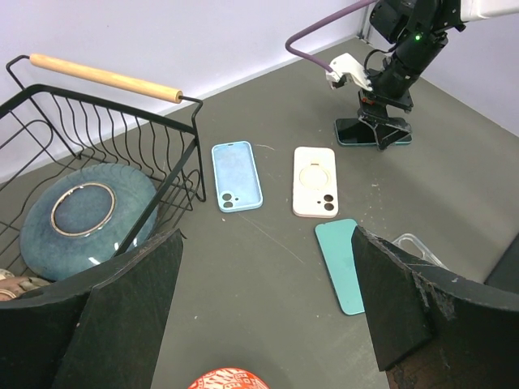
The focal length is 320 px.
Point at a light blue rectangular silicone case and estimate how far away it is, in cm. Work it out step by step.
Position in the image: (237, 180)
Edge pixels: (215, 179), (256, 173)
Apparent size = sqrt((256 - 215)^2 + (179 - 173)^2) = 41 px
Real size ≈ 7.5 cm
Distance = focal length * real size / apparent size = 320 * 7.5 / 41 = 58.5 cm
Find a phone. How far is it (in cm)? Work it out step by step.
Position in the image: (314, 190)
Edge pixels: (293, 182), (336, 182)
Apparent size = 336 - 293 = 43 px
Real size ≈ 7.5 cm
Distance = focal length * real size / apparent size = 320 * 7.5 / 43 = 55.8 cm
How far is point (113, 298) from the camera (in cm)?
8.5
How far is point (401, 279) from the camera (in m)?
0.09
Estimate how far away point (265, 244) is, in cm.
50.3
